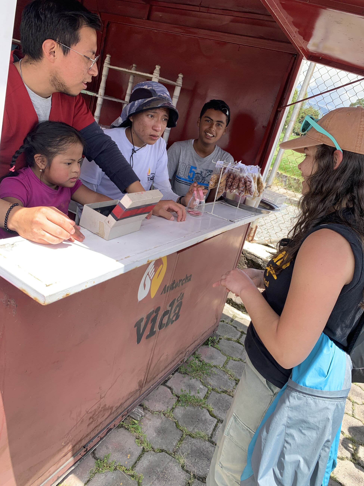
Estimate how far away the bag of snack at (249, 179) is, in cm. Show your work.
Edges: (249, 165), (250, 195)
Physical size ≈ 21.7 cm
Size in the image = √((250 − 249)² + (195 − 165)²) = 30 px
Focal length ≈ 340 px
Depth = focal length × physical size / size in the image = 340 × 21.7 / 30 = 245.9 cm
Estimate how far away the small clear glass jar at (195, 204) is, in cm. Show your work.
Edges: (201, 189), (194, 216)
Physical size ≈ 18.1 cm
Size in the image = √((201 − 194)² + (216 − 189)²) = 28 px
Depth = focal length × physical size / size in the image = 340 × 18.1 / 28 = 219.8 cm
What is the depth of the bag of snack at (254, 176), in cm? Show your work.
Edges: (252, 165), (252, 196)
Physical size ≈ 22.8 cm
Size in the image = 196 − 165 = 31 px
Depth = focal length × physical size / size in the image = 340 × 22.8 / 31 = 250.1 cm
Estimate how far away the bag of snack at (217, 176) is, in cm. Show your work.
Edges: (221, 161), (211, 188)
Physical size ≈ 21.4 cm
Size in the image = √((221 − 211)² + (188 − 161)²) = 29 px
Depth = focal length × physical size / size in the image = 340 × 21.4 / 29 = 250.9 cm
